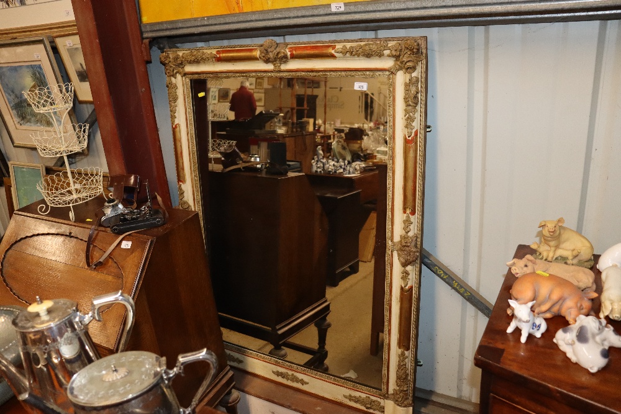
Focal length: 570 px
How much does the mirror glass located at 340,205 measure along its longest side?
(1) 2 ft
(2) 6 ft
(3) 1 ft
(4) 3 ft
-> (4)
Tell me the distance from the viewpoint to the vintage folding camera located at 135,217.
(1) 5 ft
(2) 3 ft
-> (1)
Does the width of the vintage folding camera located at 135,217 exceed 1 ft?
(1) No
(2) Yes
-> (1)
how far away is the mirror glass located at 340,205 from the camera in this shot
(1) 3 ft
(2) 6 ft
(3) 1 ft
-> (2)
